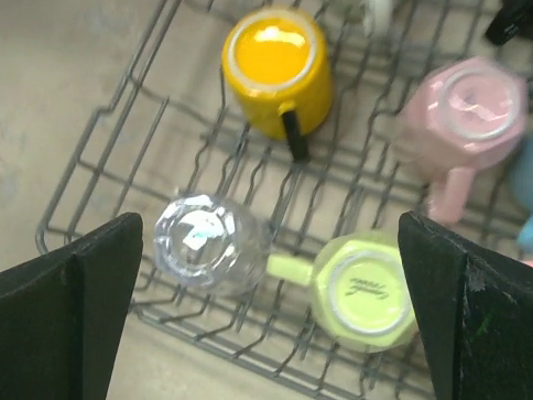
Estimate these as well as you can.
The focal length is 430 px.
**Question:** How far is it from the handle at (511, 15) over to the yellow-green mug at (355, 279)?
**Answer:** 25.2 centimeters

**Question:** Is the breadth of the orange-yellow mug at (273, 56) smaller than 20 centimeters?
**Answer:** yep

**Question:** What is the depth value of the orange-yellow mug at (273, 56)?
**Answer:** 33.5 centimeters

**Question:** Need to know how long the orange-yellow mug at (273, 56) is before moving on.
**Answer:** 11.3 centimeters

